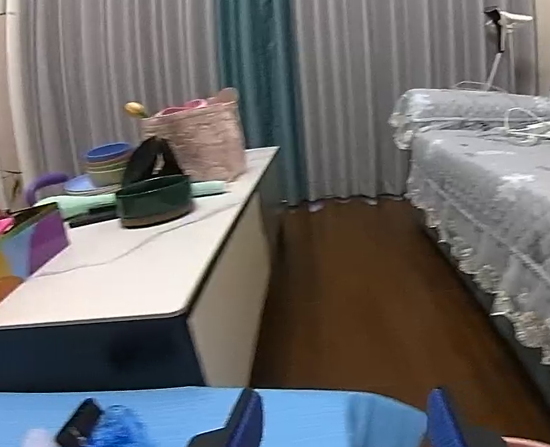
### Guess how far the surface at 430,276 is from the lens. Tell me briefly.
Estimated at 1.23 meters.

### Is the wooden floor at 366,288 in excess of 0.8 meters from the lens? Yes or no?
yes

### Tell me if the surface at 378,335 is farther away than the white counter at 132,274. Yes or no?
yes

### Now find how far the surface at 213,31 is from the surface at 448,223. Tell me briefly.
Somewhere around 1.58 meters.

